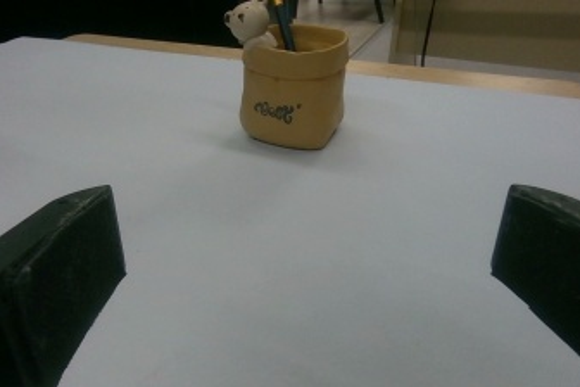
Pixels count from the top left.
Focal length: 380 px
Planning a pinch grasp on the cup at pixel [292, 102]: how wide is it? ~7.4 cm
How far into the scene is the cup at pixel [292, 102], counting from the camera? ~27.2 cm
